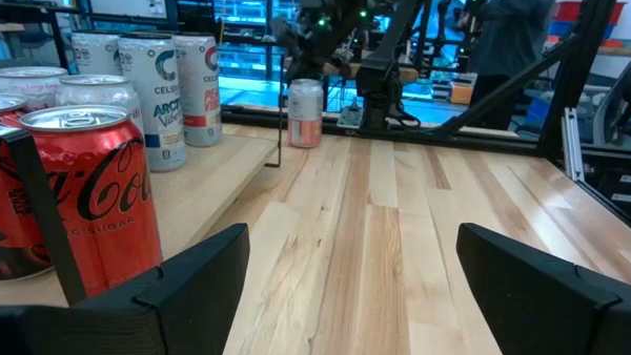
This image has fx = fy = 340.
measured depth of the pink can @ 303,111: 63.2 cm
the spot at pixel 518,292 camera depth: 7.7 cm
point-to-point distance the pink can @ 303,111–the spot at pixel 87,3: 436.5 cm
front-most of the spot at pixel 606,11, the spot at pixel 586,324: The spot at pixel 586,324
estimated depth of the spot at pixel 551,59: 66.8 cm
